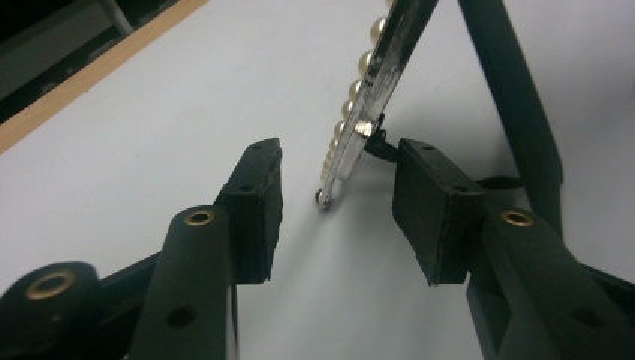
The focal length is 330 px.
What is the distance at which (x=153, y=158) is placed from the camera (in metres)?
0.243

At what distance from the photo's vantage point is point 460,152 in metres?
0.197

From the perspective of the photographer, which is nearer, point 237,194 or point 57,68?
point 237,194

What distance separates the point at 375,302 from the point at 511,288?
9.8cm

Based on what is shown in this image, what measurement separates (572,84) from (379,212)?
164mm

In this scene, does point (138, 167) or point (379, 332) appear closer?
point (379, 332)

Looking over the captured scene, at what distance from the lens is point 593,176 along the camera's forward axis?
0.171 m

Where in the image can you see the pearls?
(358, 86)

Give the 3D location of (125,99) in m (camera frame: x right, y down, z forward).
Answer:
(-0.184, -0.077, 0.308)

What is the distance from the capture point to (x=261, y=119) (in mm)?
251

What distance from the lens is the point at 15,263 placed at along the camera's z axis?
0.201m

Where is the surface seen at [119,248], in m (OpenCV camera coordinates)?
(-0.120, 0.041, 0.195)

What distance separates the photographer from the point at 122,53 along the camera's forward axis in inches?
15.93

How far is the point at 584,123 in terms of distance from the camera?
7.66 inches

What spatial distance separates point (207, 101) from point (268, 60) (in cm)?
7.2

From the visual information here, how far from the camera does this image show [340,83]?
265 millimetres

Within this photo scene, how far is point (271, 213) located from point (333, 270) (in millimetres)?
84

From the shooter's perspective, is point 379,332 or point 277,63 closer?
point 379,332
